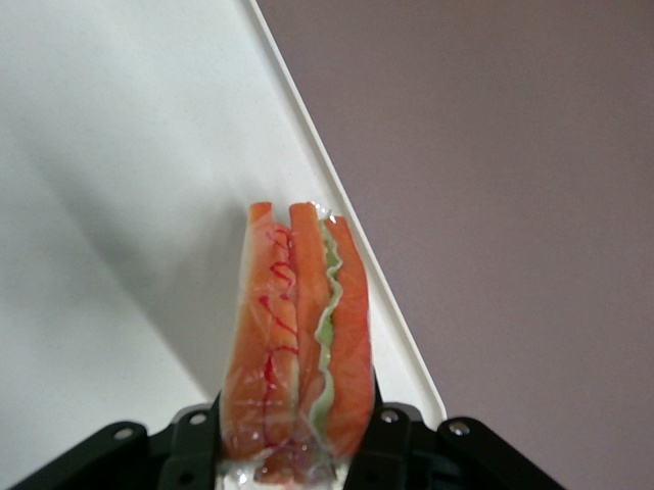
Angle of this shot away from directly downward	16 deg
